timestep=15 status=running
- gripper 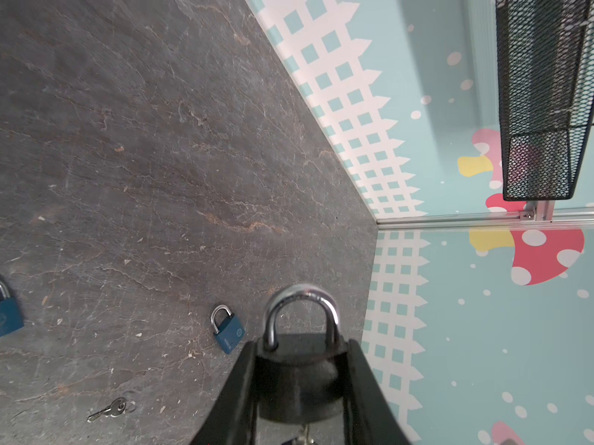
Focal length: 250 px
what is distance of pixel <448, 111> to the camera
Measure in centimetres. 52.2 centimeters.
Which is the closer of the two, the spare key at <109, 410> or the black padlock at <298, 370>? The black padlock.
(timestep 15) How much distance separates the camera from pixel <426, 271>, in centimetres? 77.1 centimeters.
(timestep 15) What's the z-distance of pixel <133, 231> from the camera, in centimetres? 27.1 centimeters.
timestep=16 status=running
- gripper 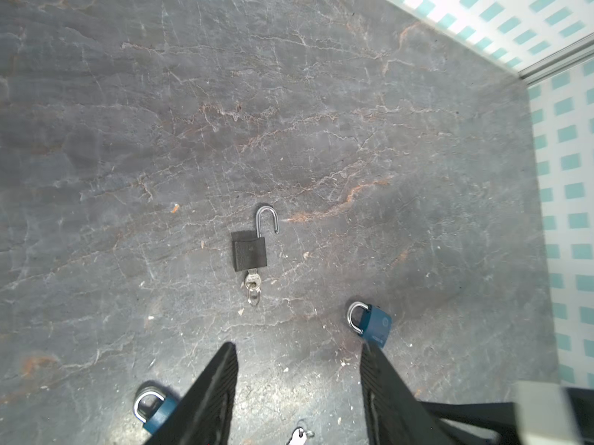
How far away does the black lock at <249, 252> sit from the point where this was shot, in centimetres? 24.3 centimeters.
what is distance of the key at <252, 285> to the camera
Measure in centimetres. 25.0 centimeters.
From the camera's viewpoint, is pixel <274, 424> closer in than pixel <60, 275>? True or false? False.
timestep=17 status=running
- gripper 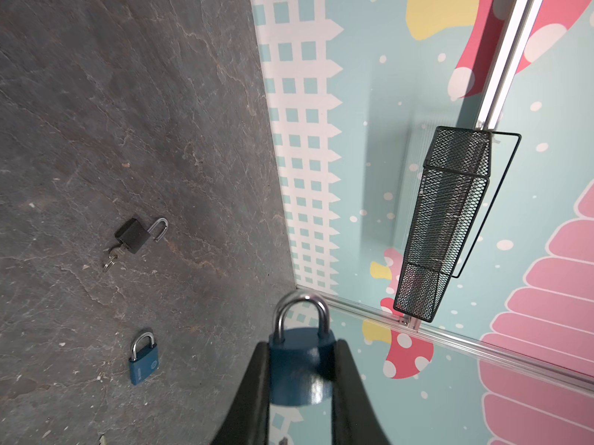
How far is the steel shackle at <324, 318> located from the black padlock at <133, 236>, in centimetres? 29.5 centimeters.
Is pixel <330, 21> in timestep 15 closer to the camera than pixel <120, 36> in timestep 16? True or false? False.
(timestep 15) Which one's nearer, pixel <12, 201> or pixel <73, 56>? Pixel <12, 201>.
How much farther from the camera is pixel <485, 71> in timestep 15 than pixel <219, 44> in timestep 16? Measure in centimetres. 18.2 centimeters.
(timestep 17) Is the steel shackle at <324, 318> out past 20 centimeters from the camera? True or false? False.
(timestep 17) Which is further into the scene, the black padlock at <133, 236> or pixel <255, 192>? Pixel <255, 192>.
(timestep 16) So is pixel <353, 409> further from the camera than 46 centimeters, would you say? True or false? False.
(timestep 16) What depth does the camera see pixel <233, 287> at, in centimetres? 24.7 centimeters.
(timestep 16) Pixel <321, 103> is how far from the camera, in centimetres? 31.1 centimeters.
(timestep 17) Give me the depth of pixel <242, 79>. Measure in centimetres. 44.8 centimeters.
